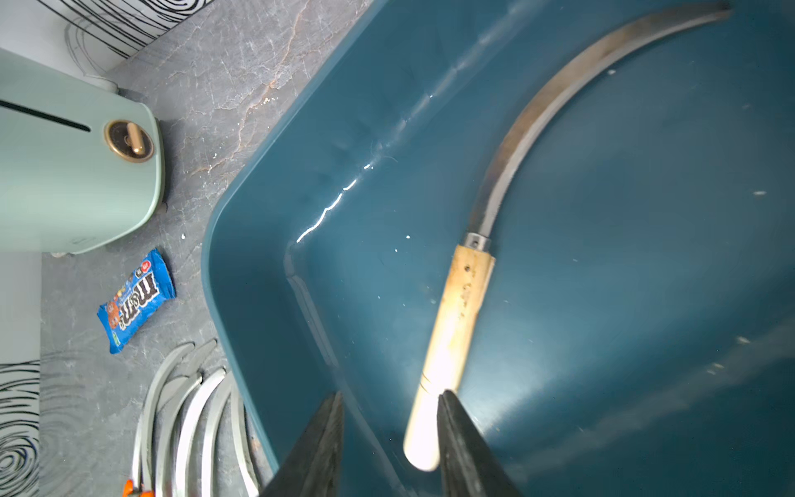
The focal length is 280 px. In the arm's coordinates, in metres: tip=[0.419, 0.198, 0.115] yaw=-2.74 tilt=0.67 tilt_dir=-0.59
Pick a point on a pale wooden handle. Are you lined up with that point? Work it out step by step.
Pale wooden handle: pixel (456, 327)
Going straight down, the gripper lands at: (441, 353)
Offset right in the image ≈ 0.008 m
Offset up in the image ≈ 0.014 m
Image right, in the arm's axes = (cos(yaw), sin(yaw)) = (cos(-2.74), sin(-2.74)) = (-0.920, -0.391)
Image up, in the arm's axes = (-sin(yaw), cos(yaw)) = (0.391, -0.920)
Move = offset right × image right + offset up × image up = 0.008 × (-0.920, -0.391) + 0.014 × (0.391, -0.920) = (-0.002, -0.016) m
Target = tip + move = (0.419, 0.198) + (-0.002, -0.016) = (0.417, 0.182) m
Length of the move = √((-0.002)² + (-0.016)²) = 0.016 m
Lined up (within 0.02 m)? 0.016 < 0.02, so yes
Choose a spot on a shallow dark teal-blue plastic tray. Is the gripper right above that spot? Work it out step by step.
Shallow dark teal-blue plastic tray: pixel (645, 258)
Going straight down, the gripper lands at: (441, 353)
Offset right in the image ≈ 0.102 m
Offset up in the image ≈ 0.051 m
Image right, in the arm's axes = (cos(yaw), sin(yaw)) = (cos(-2.74), sin(-2.74)) = (-0.920, -0.391)
Image up, in the arm's axes = (-sin(yaw), cos(yaw)) = (0.391, -0.920)
Move = offset right × image right + offset up × image up = 0.102 × (-0.920, -0.391) + 0.051 × (0.391, -0.920) = (-0.074, -0.087) m
Target = tip + move = (0.419, 0.198) + (-0.074, -0.087) = (0.345, 0.111) m
Length of the move = √((-0.074)² + (-0.087)²) = 0.114 m
Lined up (within 0.02 m)? 0.114 ≥ 0.02, so no
